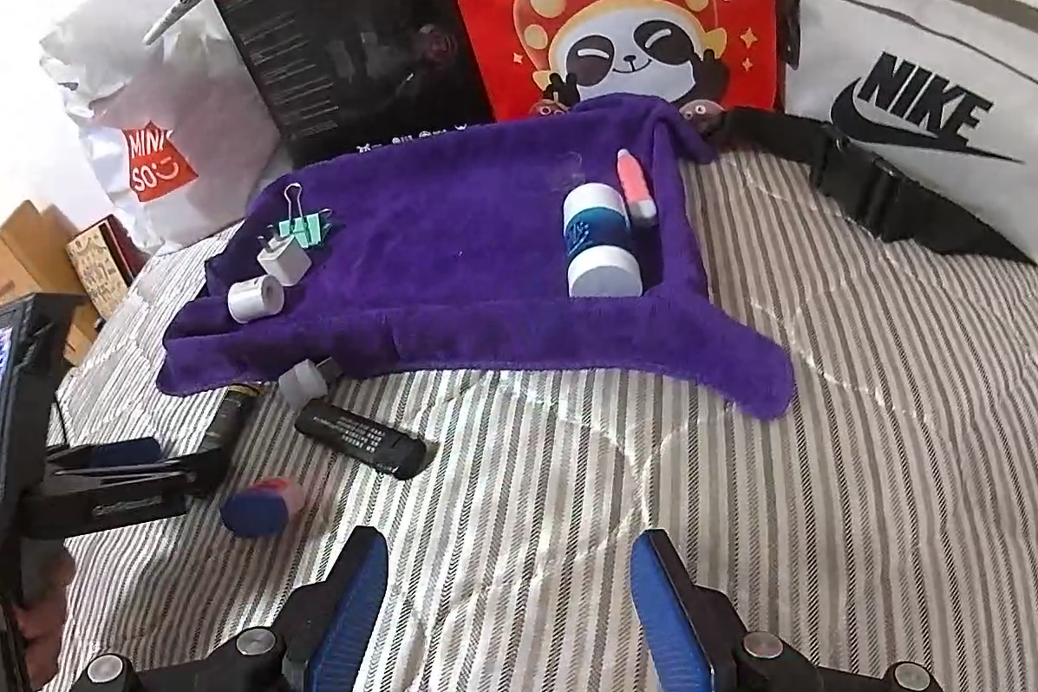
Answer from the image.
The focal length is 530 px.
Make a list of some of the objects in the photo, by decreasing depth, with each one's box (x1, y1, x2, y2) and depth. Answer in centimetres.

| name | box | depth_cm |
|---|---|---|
| green binder clip | [277, 182, 333, 249] | 37.9 |
| purple towel | [158, 96, 793, 418] | 33.4 |
| pink pen | [616, 149, 657, 226] | 29.3 |
| white plastic cap | [568, 245, 643, 298] | 23.9 |
| blue and pink eraser | [220, 478, 304, 538] | 23.0 |

